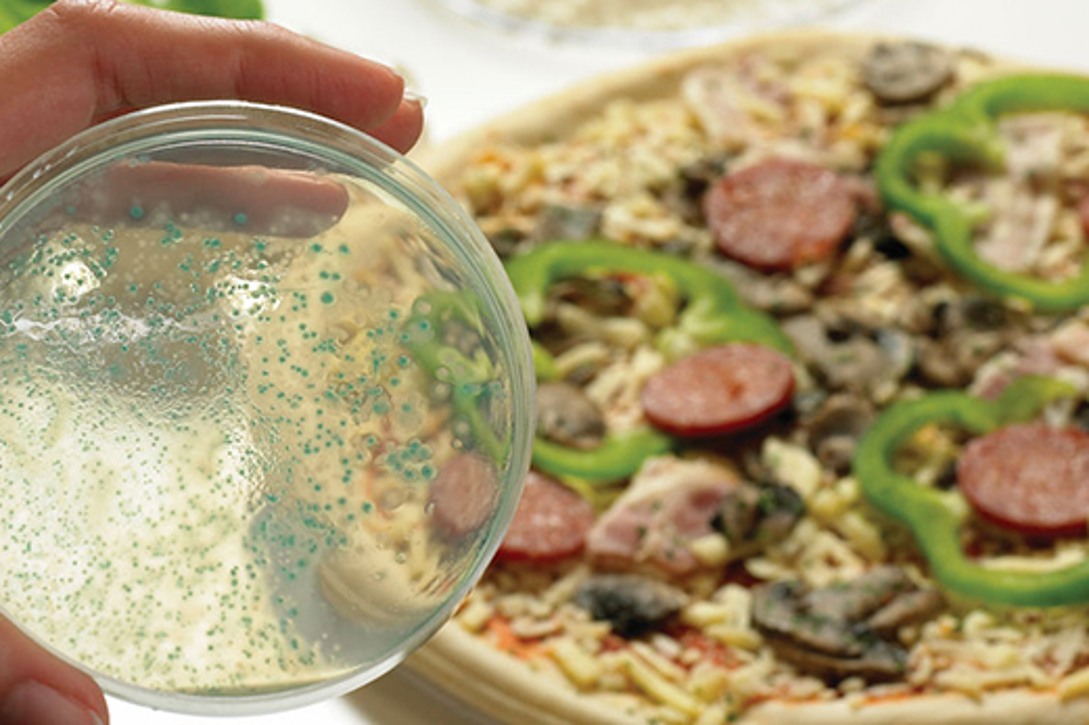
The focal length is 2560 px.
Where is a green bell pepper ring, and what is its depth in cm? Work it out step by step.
Pixel: (692, 324)
Endpoints: (546, 471), (682, 260)
Span in the image = √((682 − 546)² + (471 − 260)²) = 251 px
True span ≈ 5.5 cm
Distance = focal length × true span / span in the image = 2560 × 5.5 / 251 = 56.1 cm
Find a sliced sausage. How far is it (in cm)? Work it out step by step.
Pixel: (720, 391)
Endpoints: (642, 408), (793, 375)
Span in the image = √((793 − 642)² + (408 − 375)²) = 155 px
True span ≈ 3.3 cm
Distance = focal length × true span / span in the image = 2560 × 3.3 / 155 = 54.5 cm
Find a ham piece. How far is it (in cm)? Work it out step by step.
Pixel: (661, 517)
Endpoints: (598, 563), (726, 469)
Span in the image = √((726 − 598)² + (563 − 469)²) = 159 px
True span ≈ 3.3 cm
Distance = focal length × true span / span in the image = 2560 × 3.3 / 159 = 53.1 cm
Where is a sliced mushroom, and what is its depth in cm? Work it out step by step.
Pixel: (843, 623)
Endpoints: (757, 627), (941, 609)
Span in the image = √((941 − 757)² + (627 − 609)²) = 185 px
True span ≈ 3.6 cm
Distance = focal length × true span / span in the image = 2560 × 3.6 / 185 = 49.8 cm
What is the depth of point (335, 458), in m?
0.411
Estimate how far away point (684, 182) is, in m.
0.596
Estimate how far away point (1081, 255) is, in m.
0.570
